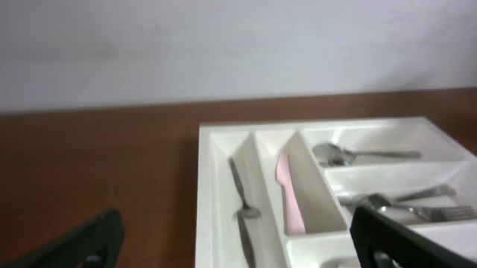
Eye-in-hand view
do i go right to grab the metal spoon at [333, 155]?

yep

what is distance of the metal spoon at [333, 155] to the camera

0.43 metres

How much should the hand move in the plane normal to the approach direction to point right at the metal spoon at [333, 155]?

right 0.17 metres, then down 0.15 metres

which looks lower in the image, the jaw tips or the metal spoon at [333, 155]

the jaw tips

